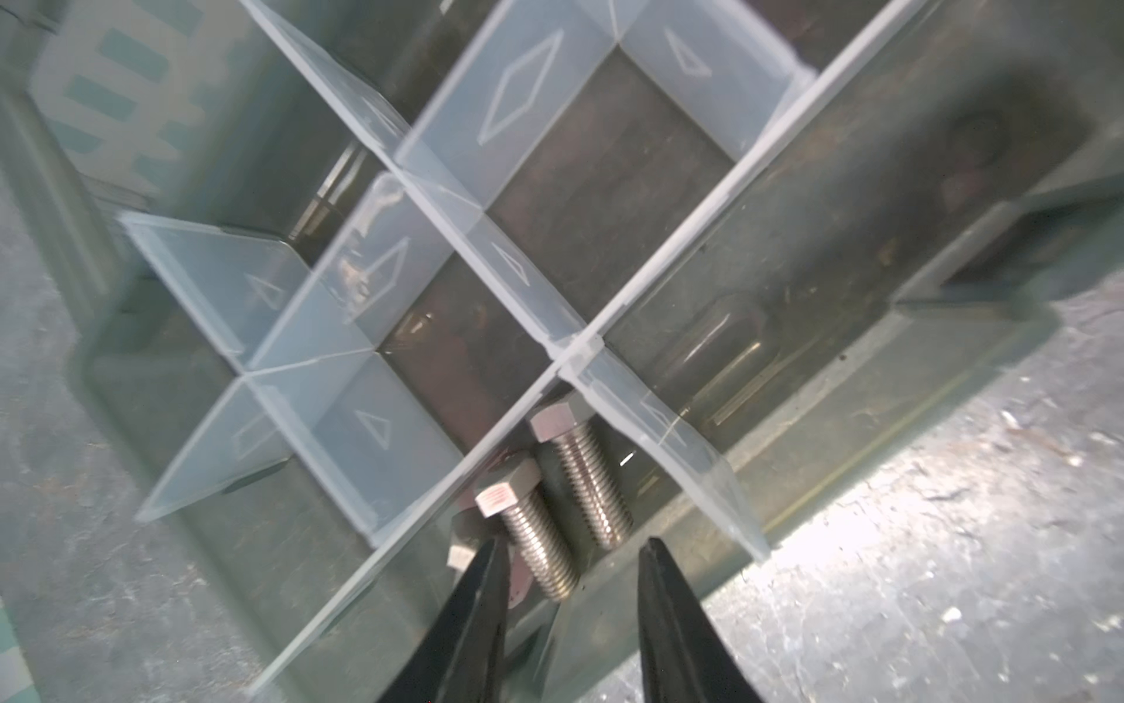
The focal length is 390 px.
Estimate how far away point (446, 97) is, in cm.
9.4
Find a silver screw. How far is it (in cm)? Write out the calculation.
Pixel: (559, 420)
Edges: (552, 403), (629, 534)
Size in pixels = √((629 − 552)² + (534 − 403)²) = 152 px
Physical size ≈ 5.3 cm
Depth = focal length × physical size / size in pixels = 390 × 5.3 / 152 = 13.6 cm
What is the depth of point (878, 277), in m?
0.124
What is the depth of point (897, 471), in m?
0.129
